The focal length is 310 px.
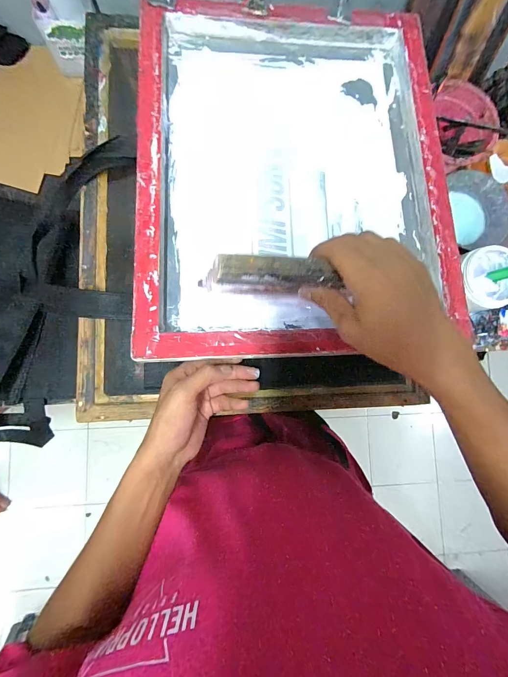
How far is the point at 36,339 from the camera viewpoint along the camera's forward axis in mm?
535

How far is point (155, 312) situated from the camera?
354mm

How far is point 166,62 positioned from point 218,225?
258 millimetres

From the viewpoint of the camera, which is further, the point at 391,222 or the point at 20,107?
the point at 20,107

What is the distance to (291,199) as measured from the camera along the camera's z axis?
417 millimetres

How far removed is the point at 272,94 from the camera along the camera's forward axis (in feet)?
1.439

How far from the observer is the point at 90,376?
0.421 meters

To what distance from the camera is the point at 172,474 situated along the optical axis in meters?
0.325

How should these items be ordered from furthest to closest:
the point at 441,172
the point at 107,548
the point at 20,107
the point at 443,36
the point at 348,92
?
the point at 20,107 > the point at 443,36 > the point at 348,92 > the point at 441,172 > the point at 107,548

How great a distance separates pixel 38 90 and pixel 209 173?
46.4 cm

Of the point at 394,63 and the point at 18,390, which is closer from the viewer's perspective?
the point at 394,63

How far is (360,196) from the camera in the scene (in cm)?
42.9

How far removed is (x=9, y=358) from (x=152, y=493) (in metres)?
0.403

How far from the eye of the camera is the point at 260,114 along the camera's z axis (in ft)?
1.419

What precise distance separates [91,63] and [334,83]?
0.359m

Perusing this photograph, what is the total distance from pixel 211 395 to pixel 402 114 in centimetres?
49.6

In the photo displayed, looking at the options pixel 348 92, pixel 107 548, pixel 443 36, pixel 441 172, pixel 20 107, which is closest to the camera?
pixel 107 548

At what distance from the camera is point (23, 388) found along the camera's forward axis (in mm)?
553

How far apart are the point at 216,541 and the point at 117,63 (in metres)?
0.624

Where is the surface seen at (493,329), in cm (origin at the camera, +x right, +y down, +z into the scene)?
(48.9, -2.1, 62.5)

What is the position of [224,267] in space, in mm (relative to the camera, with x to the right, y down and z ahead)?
(-23, -54, 229)

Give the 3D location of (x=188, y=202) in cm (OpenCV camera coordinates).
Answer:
(-8.9, -18.6, 40.8)
